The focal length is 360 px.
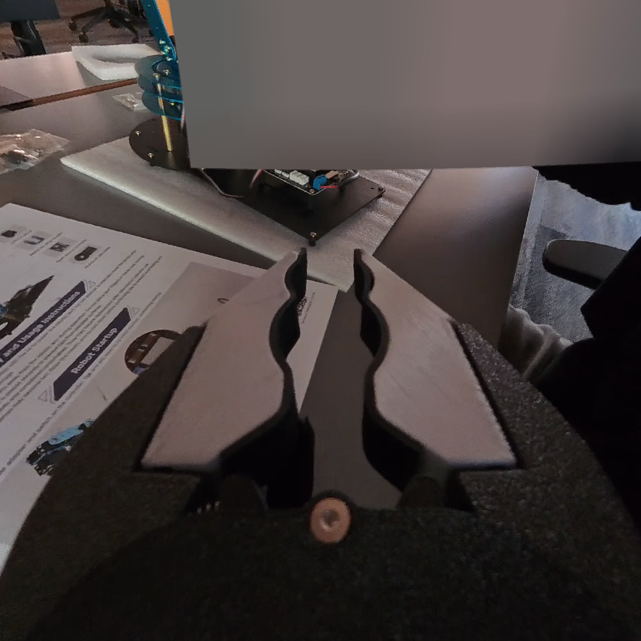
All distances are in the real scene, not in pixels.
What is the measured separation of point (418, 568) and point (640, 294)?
0.333 meters

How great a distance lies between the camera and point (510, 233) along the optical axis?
0.366m

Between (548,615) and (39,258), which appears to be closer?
(548,615)

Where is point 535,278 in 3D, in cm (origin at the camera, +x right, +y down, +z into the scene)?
(89.7, -18.2, 144.4)

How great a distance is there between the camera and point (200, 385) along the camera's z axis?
8.0cm

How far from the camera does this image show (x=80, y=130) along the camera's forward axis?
40.2 cm

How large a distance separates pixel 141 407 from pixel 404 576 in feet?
0.184

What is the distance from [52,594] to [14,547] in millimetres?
11

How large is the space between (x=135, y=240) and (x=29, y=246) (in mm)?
71

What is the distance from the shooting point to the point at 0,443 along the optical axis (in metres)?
0.186

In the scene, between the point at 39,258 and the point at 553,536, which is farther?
the point at 39,258

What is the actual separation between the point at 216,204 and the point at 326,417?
227mm

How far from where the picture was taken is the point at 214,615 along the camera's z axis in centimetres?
4.7

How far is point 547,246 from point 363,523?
496 mm

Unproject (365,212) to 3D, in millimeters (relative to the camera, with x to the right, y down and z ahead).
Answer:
(47, -111, 351)

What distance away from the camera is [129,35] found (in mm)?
3049

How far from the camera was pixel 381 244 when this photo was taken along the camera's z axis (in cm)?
32.8

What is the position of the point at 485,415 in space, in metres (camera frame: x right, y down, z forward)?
(0.033, 0.018, 0.072)

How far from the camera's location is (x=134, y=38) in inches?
116.66

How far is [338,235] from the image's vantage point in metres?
0.321
